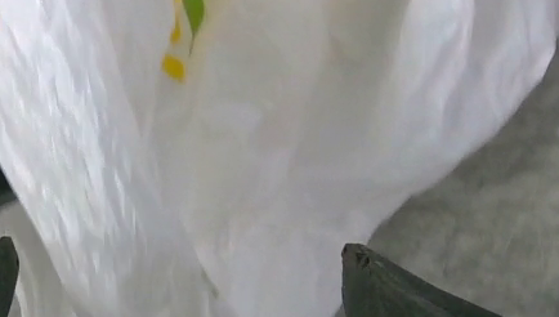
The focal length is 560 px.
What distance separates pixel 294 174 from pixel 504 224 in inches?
3.48

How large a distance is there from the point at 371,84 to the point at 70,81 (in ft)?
0.346

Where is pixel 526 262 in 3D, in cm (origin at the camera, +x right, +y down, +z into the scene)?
(9.0, 3.9, 22.1)

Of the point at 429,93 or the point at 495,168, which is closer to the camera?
the point at 429,93

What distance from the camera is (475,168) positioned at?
234 millimetres

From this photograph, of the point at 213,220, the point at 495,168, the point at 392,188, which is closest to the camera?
the point at 213,220

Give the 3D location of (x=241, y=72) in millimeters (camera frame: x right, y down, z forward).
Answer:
(-13, -28, 185)

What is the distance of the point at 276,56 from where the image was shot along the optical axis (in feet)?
0.615

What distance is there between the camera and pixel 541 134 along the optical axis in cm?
22.9

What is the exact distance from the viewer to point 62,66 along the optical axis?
123 mm

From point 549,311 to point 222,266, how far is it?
0.121 metres

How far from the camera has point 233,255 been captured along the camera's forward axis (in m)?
0.187

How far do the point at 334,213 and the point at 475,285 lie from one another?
0.215ft

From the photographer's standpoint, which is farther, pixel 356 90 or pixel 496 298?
pixel 496 298

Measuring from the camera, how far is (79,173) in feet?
0.411

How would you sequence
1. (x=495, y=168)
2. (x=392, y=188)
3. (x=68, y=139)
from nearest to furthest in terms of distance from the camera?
(x=68, y=139), (x=392, y=188), (x=495, y=168)

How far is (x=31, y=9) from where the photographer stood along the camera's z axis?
12.3cm

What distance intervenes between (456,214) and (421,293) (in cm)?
13.0

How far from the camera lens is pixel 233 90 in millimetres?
185

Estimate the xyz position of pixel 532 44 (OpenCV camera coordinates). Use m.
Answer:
(0.081, -0.037, 0.198)

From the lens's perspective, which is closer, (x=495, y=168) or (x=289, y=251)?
(x=289, y=251)

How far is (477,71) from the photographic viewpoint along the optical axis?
0.190 m

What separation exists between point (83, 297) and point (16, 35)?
0.063 meters
